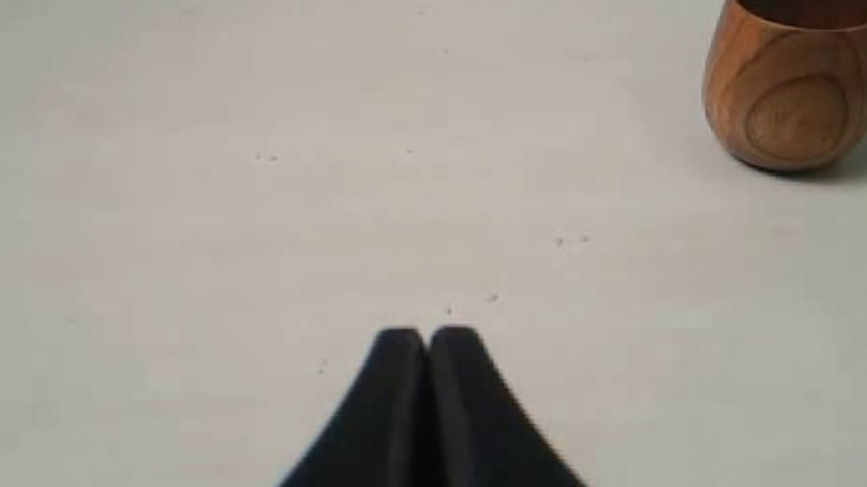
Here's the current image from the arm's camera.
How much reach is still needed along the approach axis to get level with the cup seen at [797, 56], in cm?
27.4 cm

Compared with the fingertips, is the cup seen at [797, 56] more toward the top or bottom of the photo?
Top

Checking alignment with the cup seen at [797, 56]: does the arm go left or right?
Right

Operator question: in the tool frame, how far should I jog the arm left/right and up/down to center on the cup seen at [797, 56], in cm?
15.7 cm right; 2.5 cm down

